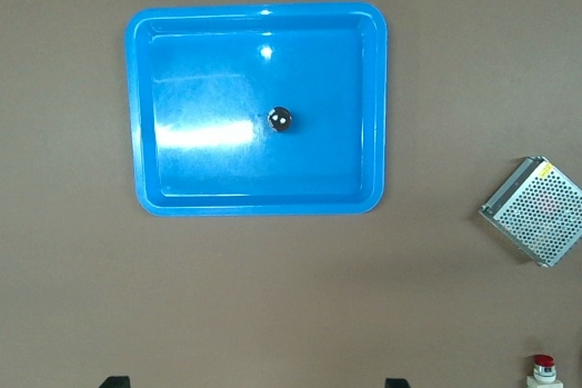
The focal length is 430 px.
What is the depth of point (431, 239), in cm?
61.1
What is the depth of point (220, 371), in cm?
65.3
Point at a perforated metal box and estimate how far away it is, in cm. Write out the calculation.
Location: (539, 207)
Edge pixels: (507, 180), (576, 242)
Size in pixels = √((576 − 507)² + (242 − 180)²) = 93 px
Actual size ≈ 12.0 cm
Depth = focal length × actual size ÷ size in pixels = 430 × 12.0 ÷ 93 = 55.5 cm
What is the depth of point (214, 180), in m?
0.602
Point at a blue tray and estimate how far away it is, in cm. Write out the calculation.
Location: (218, 73)
Edge pixels: (130, 111), (384, 107)
Size in pixels = √((384 − 130)² + (111 − 107)²) = 254 px
Actual size ≈ 33.3 cm
Depth = focal length × actual size ÷ size in pixels = 430 × 33.3 ÷ 254 = 56.4 cm
